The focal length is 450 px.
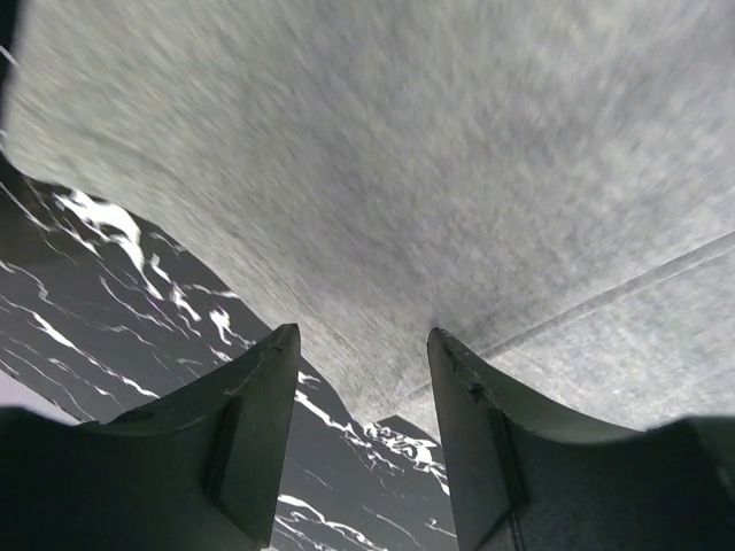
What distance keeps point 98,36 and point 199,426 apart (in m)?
0.128

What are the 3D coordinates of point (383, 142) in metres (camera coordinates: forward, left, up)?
(0.123, -0.004, 0.038)

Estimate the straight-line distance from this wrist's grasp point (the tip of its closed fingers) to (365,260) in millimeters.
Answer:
26

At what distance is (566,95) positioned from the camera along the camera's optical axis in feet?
0.333

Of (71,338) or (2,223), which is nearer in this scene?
(2,223)

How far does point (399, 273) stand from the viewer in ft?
0.493

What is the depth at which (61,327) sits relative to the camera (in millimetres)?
257

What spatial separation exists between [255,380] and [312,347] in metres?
0.096

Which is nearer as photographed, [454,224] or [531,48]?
[531,48]

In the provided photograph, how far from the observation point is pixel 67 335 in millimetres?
261

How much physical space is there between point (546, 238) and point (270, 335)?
8.4 cm

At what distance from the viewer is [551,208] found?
119 mm

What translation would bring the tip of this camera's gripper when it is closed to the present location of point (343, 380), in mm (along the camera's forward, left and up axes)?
(48, 9, -25)

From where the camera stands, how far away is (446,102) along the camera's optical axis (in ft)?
0.365

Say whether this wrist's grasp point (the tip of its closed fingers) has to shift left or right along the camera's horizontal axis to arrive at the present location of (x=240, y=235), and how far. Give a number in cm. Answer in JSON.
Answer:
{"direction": "left", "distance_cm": 4.5}

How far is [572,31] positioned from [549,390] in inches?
4.59

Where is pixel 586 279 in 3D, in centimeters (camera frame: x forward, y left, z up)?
(12.9, -6.3, 0.0)

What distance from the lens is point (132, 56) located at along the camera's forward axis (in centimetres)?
13.2

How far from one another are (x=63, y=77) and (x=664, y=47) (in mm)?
171

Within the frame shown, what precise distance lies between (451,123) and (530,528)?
91 mm

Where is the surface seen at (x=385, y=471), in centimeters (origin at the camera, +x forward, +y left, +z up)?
(23.6, -0.8, -10.2)

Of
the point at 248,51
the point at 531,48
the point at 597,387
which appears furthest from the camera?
the point at 597,387

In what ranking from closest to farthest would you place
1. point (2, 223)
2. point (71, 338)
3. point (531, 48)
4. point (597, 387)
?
1. point (531, 48)
2. point (597, 387)
3. point (2, 223)
4. point (71, 338)

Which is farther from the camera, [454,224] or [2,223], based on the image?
[2,223]

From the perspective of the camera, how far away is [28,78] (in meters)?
0.151

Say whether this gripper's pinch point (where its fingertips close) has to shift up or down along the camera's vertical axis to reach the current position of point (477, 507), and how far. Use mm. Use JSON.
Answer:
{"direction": "down", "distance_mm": 25}

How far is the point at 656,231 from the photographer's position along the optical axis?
114mm
